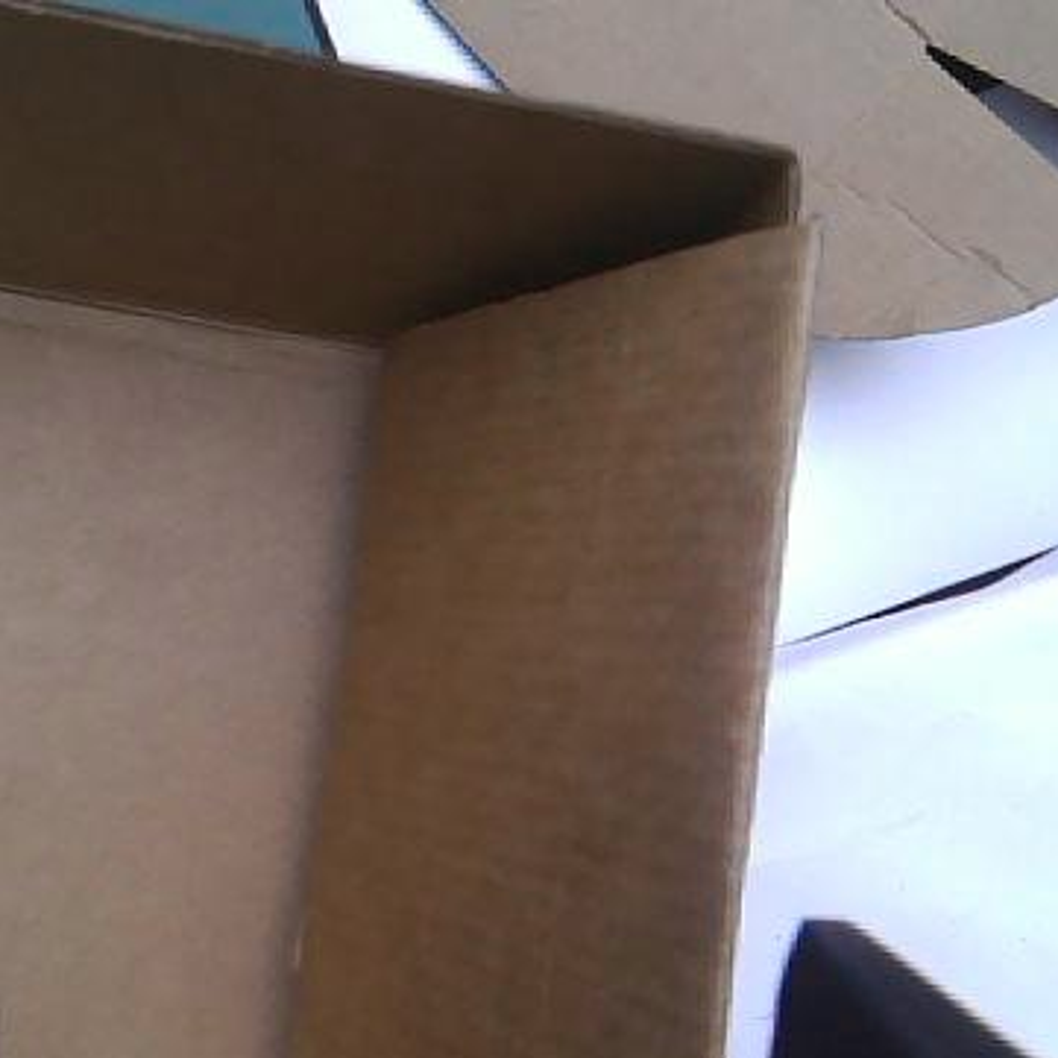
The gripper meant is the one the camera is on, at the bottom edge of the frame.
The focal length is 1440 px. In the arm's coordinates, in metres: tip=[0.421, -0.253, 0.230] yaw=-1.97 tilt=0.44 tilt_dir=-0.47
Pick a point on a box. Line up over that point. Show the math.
Box: pixel (150, 496)
Spot straight below the gripper: (344, 876)
Error right in the image ≈ -0.038 m
Error up in the image ≈ 0.069 m
Image right, in the arm's axes = (cos(yaw), sin(yaw)) = (cos(-1.97), sin(-1.97)) = (-0.389, -0.921)
Image up, in the arm's axes = (-sin(yaw), cos(yaw)) = (0.921, -0.389)
Move = error right × image right + error up × image up = -0.038 × (-0.389, -0.921) + 0.069 × (0.921, -0.389) = (0.078, 0.008) m
Goal = tip + move = (0.421, -0.253) + (0.078, 0.008) = (0.499, -0.245) m
Length of the move = √(0.078² + 0.008²) = 0.078 m
Lined up before the move (within 0.02 m)? 0.078 ≥ 0.02, so no
